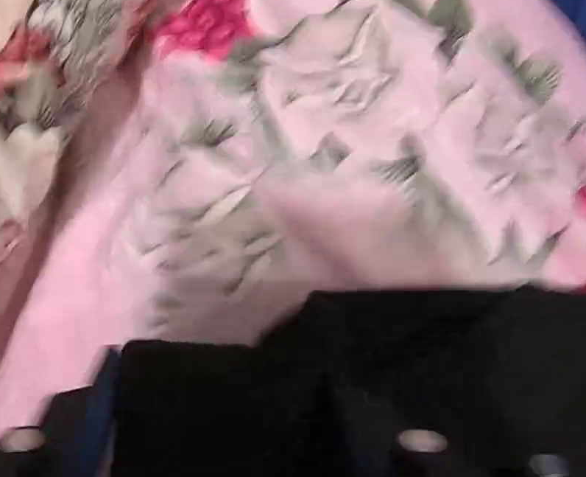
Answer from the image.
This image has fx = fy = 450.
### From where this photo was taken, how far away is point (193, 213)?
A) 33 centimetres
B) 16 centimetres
B) 16 centimetres

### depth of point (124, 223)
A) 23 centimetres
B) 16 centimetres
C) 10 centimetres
B) 16 centimetres

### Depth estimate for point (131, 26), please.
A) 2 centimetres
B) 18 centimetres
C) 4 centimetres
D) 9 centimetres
B) 18 centimetres

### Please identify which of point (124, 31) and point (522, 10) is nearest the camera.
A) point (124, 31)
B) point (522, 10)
A) point (124, 31)

